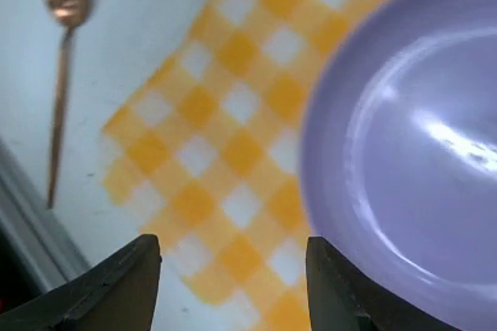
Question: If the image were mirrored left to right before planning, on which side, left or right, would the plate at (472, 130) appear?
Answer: left

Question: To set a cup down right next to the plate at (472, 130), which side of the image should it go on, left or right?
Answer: right

